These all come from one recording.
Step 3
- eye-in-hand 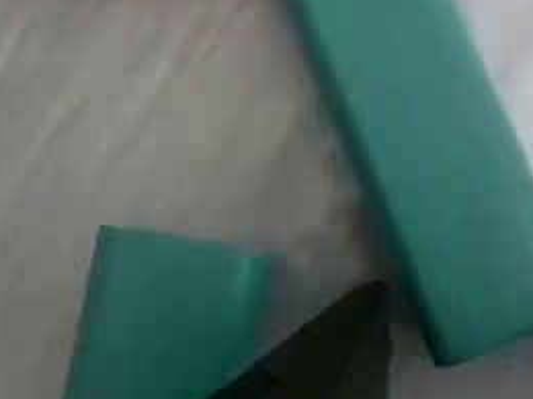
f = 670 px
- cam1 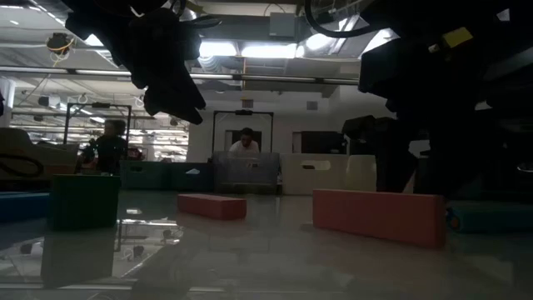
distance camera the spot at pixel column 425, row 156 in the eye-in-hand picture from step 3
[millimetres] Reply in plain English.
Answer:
The depth of the spot at pixel column 425, row 156 in the eye-in-hand picture from step 3 is 96 millimeters.
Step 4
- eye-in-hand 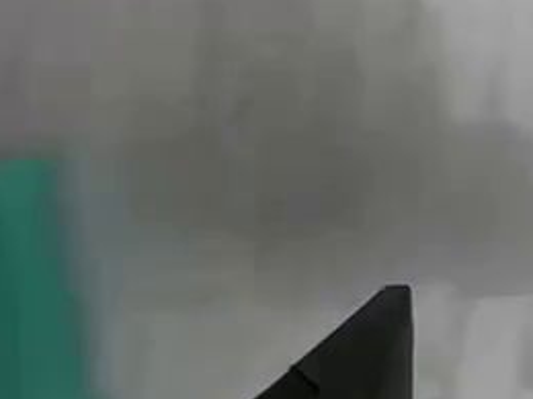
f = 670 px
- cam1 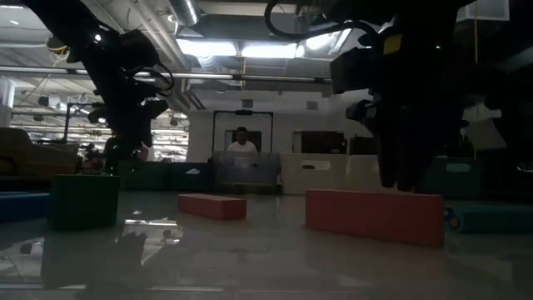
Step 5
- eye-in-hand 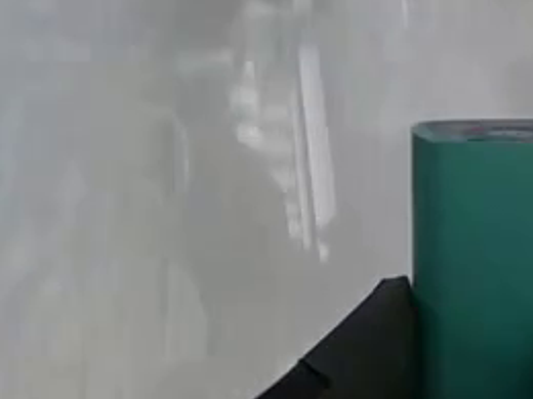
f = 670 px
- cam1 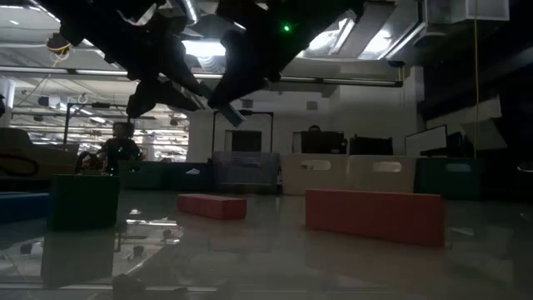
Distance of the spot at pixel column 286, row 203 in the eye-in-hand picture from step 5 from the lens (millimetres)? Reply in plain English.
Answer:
The spot at pixel column 286, row 203 in the eye-in-hand picture from step 5 lies at roughly 261 millimeters from the camera.
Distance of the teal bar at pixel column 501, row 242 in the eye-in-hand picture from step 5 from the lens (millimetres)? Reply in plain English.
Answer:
Judging by eye, the teal bar at pixel column 501, row 242 in the eye-in-hand picture from step 5 is 84 millimeters from the camera.
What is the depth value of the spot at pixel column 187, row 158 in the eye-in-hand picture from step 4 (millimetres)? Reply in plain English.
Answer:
Measured from the camera, the spot at pixel column 187, row 158 in the eye-in-hand picture from step 4 is 132 millimeters away.
